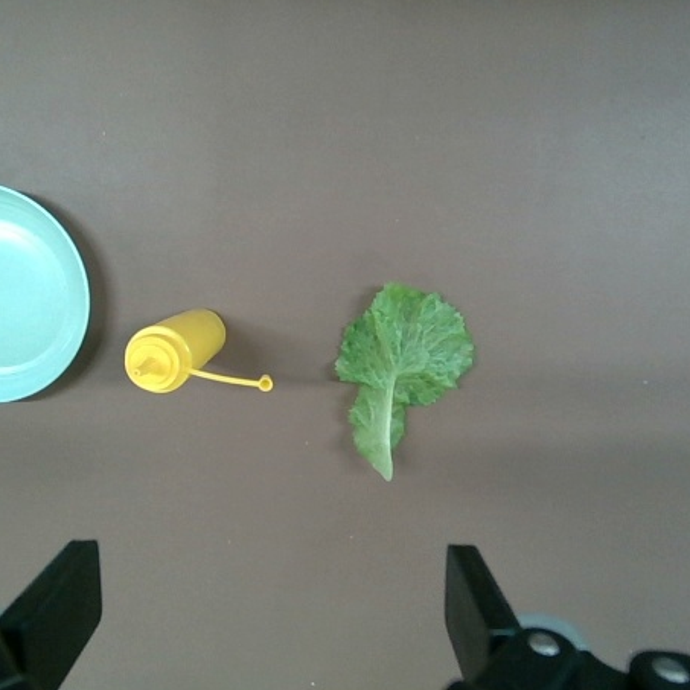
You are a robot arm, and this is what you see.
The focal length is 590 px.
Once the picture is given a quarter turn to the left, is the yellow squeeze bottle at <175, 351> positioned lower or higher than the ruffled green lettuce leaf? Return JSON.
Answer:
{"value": "lower"}
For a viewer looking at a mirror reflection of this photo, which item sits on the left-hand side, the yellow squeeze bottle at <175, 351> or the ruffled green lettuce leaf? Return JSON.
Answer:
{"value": "the ruffled green lettuce leaf"}
